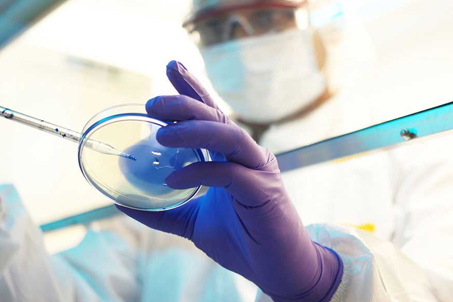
How do the petri dish at pixel [138, 171] and the white face mask at pixel [266, 74] compare, which is closer to the camera? The petri dish.
Is the petri dish at pixel [138, 171] more than 0.2 meters wide, edge to edge? No.
The length of the safety goggles at pixel [246, 19] is what? 0.138 meters.
need distance the petri dish at pixel [138, 171] to the safety goggles at pixel [246, 19] 0.335 meters.
